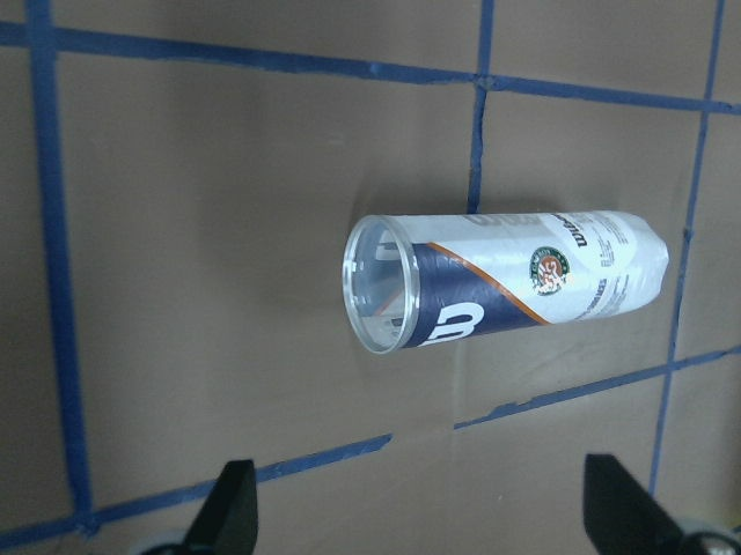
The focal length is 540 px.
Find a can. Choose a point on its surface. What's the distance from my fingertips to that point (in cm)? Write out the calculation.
Where the fingertips would meet: pixel (415, 471), depth ≈ 16.0 cm
Can: pixel (428, 280), depth ≈ 26.6 cm
Forward = object depth - fingertip depth = 26.6 - 16.0 = 10.6 cm
Right of the fingertips ≈ 1.5 cm
Down from the fingertips ≈ -5.7 cm
Total distance = √(forward² + right² + down²) = √(10.6² + 1.5² + (-5.7)²) = 12.1 cm
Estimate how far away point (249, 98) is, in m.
0.283
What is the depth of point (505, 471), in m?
0.430
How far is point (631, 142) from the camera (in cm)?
42.4
